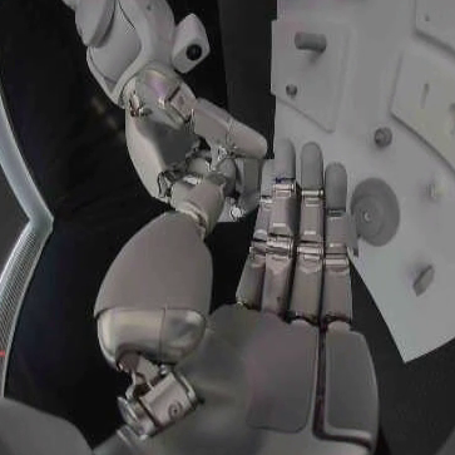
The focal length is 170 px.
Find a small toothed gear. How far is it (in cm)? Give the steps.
Location: (375, 213)
Edge pixels: (375, 178), (375, 246)
Apparent span = 246 - 178 = 68 px
Actual span ≈ 5.9 cm
Distance = focal length · actual span / apparent span = 170 · 5.9 / 68 = 14.8 cm
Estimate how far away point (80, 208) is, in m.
1.180
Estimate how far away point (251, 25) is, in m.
0.286
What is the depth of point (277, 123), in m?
0.317
